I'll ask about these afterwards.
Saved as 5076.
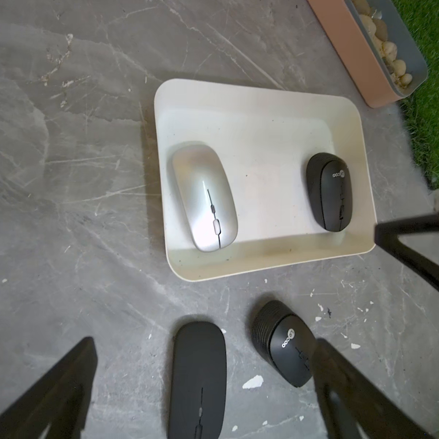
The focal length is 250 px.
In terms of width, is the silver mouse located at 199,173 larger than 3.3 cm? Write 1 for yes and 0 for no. 1
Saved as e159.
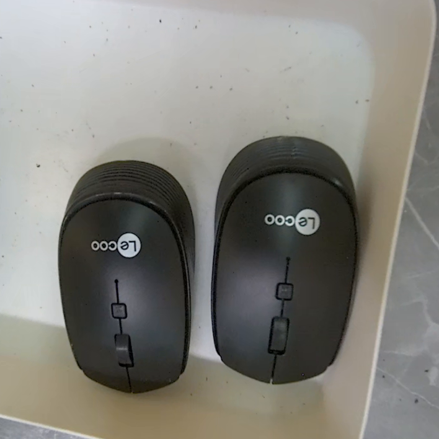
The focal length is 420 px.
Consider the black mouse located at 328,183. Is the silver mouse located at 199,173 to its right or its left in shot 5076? left
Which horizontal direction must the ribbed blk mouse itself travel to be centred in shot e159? left
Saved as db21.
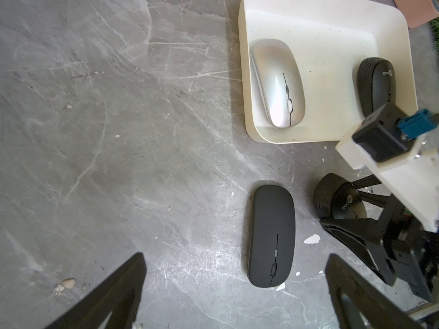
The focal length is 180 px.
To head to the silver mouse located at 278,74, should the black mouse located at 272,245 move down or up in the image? up
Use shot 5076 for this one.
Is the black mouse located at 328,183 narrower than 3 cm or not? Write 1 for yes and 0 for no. 0
